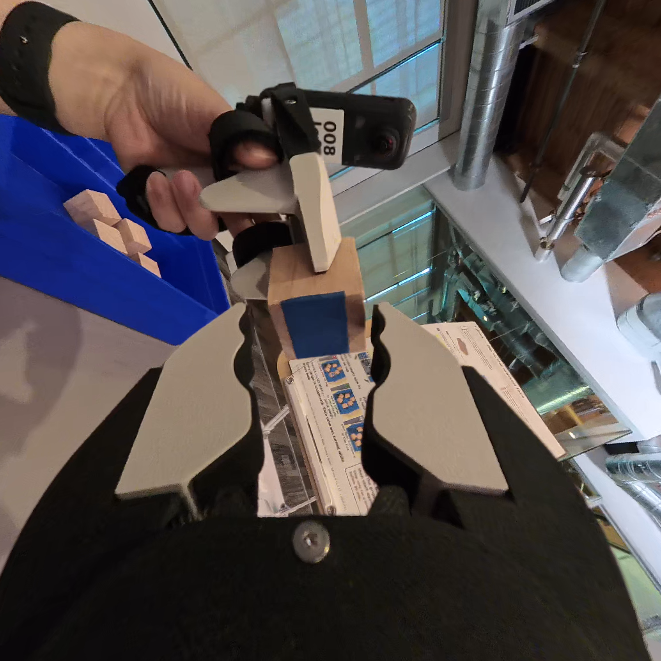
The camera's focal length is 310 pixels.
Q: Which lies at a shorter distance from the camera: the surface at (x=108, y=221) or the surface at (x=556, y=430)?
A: The surface at (x=108, y=221).
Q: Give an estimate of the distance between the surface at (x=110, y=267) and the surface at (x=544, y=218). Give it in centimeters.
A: About 330.5 centimeters.
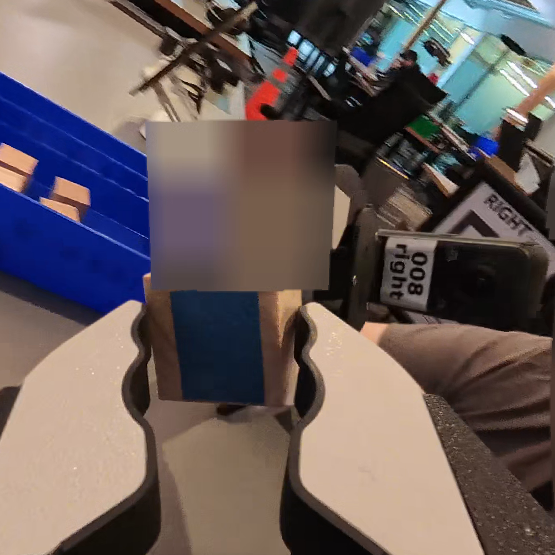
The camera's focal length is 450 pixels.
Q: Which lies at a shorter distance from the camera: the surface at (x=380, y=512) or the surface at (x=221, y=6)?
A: The surface at (x=380, y=512).
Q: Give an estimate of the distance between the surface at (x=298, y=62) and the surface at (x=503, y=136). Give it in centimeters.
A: About 208.7 centimeters.
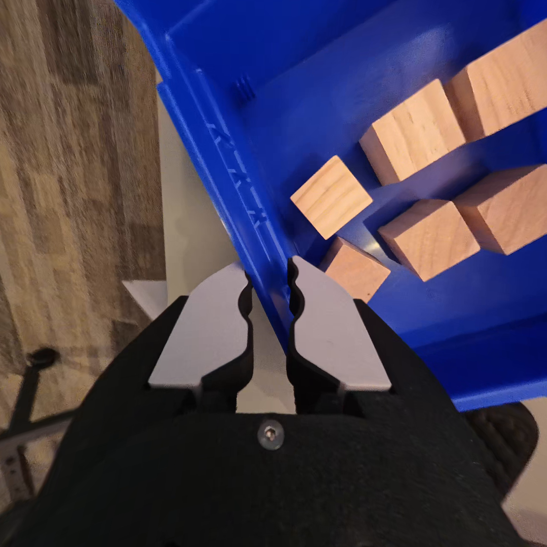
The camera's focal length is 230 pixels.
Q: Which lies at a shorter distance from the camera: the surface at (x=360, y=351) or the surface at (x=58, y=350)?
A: The surface at (x=360, y=351).
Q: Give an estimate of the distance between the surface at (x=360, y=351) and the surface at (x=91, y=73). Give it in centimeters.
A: About 129.7 centimeters.
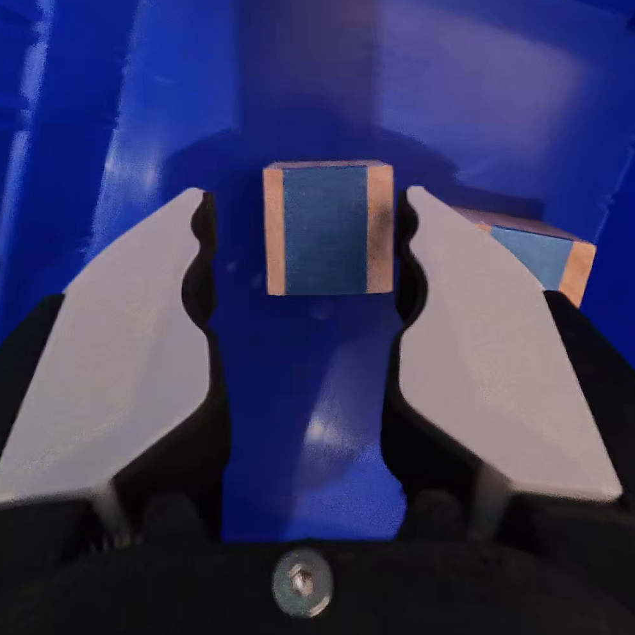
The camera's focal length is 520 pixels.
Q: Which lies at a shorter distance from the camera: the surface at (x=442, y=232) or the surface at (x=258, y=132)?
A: The surface at (x=442, y=232).
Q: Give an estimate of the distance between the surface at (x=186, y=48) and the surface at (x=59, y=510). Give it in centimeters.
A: About 15.5 centimeters.
